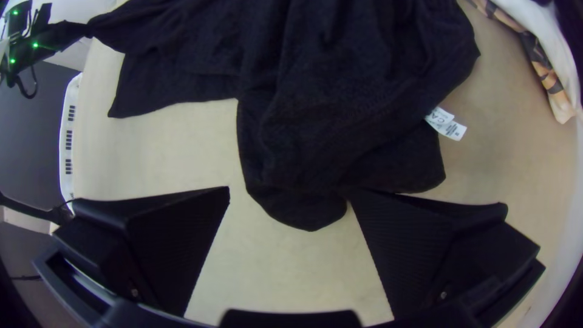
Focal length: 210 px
Depth to the point at [308, 231], please. Measure in centimeters. Roughly is fine. Write numbers in words.

Fifteen centimetres.

Determine whether the point at [458, 155] or the point at [279, 295] is closer to the camera.

The point at [458, 155].

distance from camera to the point at [235, 160], in centimeters? Roughly is fine. Write numbers in words.

Nineteen centimetres.

From where this photo was taken, how far away is the point at [386, 267], in centimeters? Roughly is fine. Write numbers in words.

Seven centimetres.

What is the distance between the camera and the point at [297, 96], in centimeters? Roughly is fine. Write numbers in words.

Eleven centimetres.

At what distance from the camera does the point at [386, 55] appear, in centimeters? Roughly is fine. Write numbers in words.

Ten centimetres.

What's the 3D distance the point at [279, 295] to the point at [386, 267], in centimeters? Roughly is fine. Write numbers in words.

Sixteen centimetres.

Based on this photo, what's the distance between the point at [297, 96] and the point at [386, 55], in centimeters? Roughly is fine. Write numbers in words.

Five centimetres.

